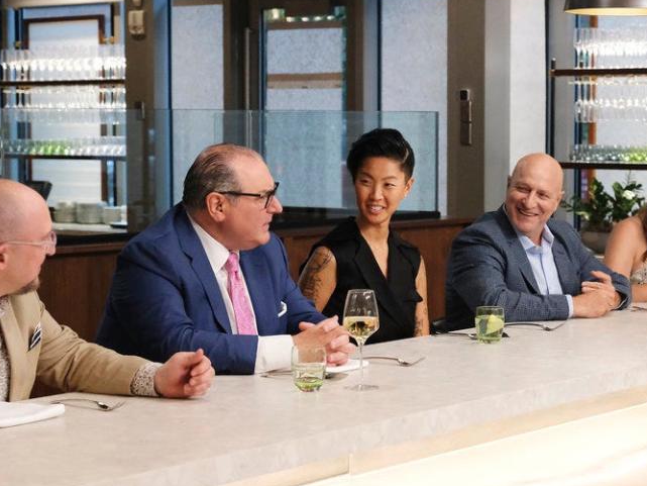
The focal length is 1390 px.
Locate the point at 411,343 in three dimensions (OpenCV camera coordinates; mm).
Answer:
(237, 269, 3743)

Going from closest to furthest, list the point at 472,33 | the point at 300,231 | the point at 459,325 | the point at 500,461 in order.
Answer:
1. the point at 500,461
2. the point at 459,325
3. the point at 300,231
4. the point at 472,33

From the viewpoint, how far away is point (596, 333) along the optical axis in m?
3.95

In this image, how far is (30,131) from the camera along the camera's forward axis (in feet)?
25.2

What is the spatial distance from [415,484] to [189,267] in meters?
1.10

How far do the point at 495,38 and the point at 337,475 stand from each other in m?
7.23

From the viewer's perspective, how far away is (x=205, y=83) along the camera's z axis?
35.8ft

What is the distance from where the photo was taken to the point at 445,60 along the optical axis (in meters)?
10.0

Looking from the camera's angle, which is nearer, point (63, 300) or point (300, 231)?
point (63, 300)

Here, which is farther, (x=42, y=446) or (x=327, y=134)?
(x=327, y=134)

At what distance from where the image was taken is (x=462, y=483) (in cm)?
290

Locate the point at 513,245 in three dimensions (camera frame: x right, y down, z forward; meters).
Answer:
(0.64, 0.01, 4.68)

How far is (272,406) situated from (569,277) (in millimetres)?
2255

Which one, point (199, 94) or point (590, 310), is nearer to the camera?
point (590, 310)

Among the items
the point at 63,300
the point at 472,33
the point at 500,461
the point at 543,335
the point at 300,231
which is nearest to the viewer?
the point at 500,461

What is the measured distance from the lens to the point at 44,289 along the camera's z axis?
6.33m

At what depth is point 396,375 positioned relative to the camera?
320 cm

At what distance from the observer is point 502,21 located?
975cm

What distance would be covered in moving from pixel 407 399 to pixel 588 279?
218 cm

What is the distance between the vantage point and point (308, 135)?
27.5 feet

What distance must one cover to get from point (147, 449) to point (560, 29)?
8300 millimetres

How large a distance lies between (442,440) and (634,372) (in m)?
0.55

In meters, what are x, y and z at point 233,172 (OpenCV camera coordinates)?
(-0.24, -0.19, 3.78)
